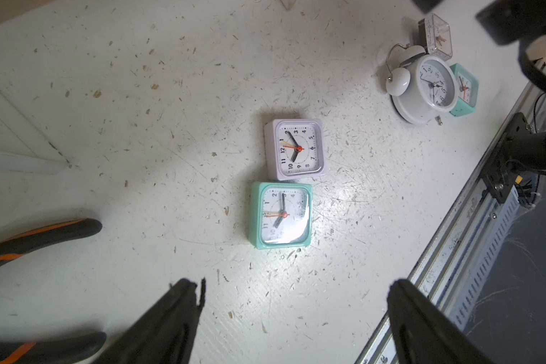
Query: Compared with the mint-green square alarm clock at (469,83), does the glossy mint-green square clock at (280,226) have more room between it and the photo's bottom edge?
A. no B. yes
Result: A. no
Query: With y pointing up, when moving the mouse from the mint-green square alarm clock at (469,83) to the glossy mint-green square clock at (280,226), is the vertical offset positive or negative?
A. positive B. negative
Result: B. negative
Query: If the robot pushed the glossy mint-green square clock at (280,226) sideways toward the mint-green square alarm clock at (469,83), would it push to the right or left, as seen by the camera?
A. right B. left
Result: A. right
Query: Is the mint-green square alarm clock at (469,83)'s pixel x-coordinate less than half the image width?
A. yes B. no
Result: B. no
